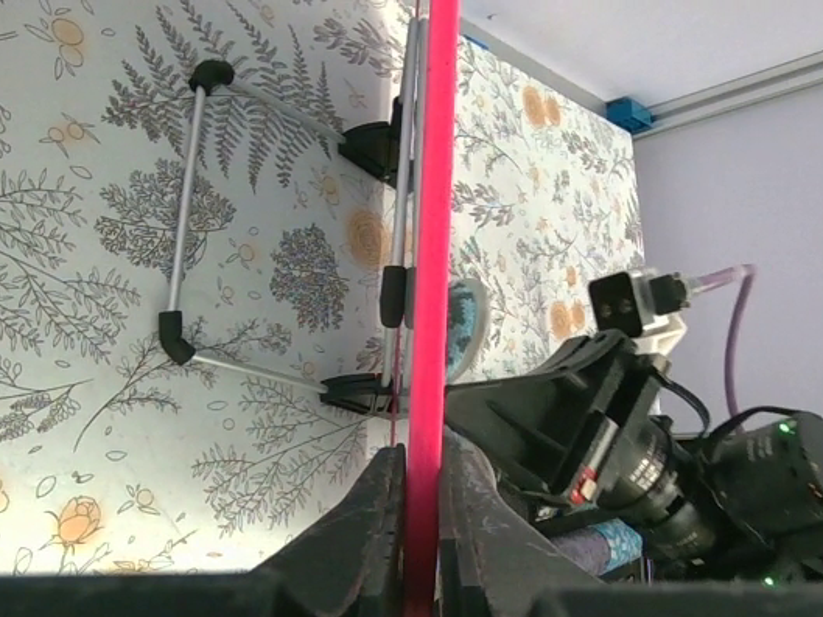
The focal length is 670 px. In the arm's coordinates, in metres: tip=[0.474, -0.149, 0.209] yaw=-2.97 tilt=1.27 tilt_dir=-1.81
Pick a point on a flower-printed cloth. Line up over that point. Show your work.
Flower-printed cloth: at (2, 442)
Going straight down, the gripper lands at: (47, 482)
Error right in the image ≈ -0.018 m
Error up in the image ≈ 0.015 m
Image right, in the arm's axes = (cos(yaw), sin(yaw)) = (cos(-2.97), sin(-2.97)) = (-0.985, -0.171)
Image up, in the arm's axes = (-sin(yaw), cos(yaw)) = (0.171, -0.985)
Move = error right * image right + error up * image up = -0.018 * (-0.985, -0.171) + 0.015 * (0.171, -0.985) = (0.020, -0.012) m
New position = tip + move = (0.474, -0.149) + (0.020, -0.012) = (0.494, -0.161) m
Distance to move = sqrt(0.020^2 + (-0.012)^2) = 0.023 m
Lined up already (within 0.02 m)? 0.023 >= 0.02, so no
